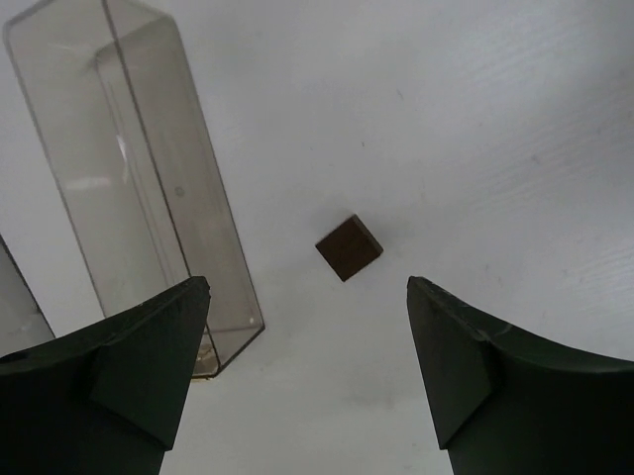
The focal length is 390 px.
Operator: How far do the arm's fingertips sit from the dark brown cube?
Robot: 8.8cm
